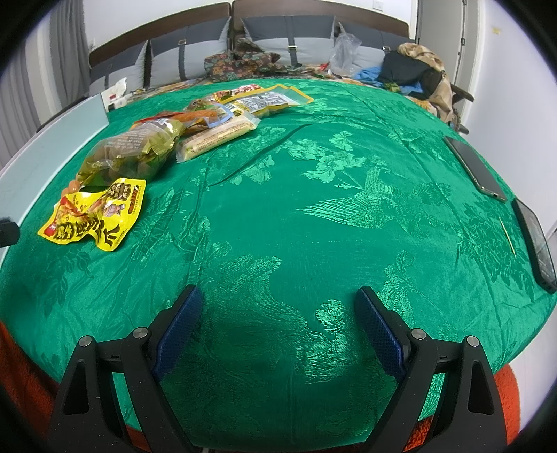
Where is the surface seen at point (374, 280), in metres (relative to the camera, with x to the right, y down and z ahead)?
(0.061, 0.029, 0.123)

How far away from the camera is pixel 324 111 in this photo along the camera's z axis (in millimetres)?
305

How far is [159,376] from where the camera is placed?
0.055 metres

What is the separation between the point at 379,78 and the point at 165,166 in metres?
1.321

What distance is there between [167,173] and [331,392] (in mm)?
229

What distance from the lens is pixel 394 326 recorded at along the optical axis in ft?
0.245

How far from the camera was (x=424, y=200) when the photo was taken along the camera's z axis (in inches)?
6.71

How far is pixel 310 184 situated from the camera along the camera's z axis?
0.593ft

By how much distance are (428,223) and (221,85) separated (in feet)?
1.962

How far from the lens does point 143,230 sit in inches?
5.98

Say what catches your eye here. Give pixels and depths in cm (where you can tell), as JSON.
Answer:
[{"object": "thin stick", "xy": [507, 235]}, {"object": "long cream-coloured bar pack", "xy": [218, 136], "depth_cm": 22.3}, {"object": "olive bag", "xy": [132, 153], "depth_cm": 15.8}]

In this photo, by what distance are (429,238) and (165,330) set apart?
0.183 metres

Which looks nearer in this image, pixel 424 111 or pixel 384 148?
pixel 384 148

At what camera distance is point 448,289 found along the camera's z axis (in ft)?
0.371

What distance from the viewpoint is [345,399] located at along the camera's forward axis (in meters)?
0.080

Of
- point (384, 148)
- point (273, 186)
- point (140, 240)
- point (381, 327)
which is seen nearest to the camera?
point (381, 327)

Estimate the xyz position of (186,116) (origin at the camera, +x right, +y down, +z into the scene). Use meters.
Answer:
(-0.110, -0.145, 0.224)

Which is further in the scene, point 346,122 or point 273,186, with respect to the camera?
point 346,122
